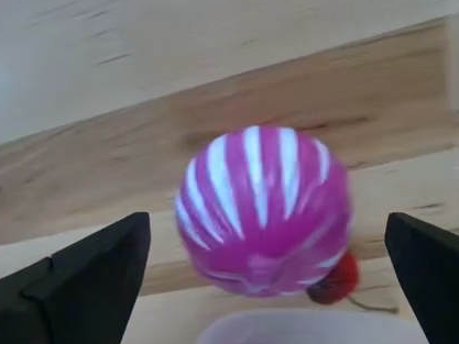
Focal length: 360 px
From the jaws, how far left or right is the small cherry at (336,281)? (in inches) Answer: Right 0.9 inches.
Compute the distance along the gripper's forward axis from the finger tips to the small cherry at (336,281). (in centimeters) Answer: 1.2 centimeters.
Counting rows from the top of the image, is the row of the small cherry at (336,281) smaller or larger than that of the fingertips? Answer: Larger.
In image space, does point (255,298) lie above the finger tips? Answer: No.
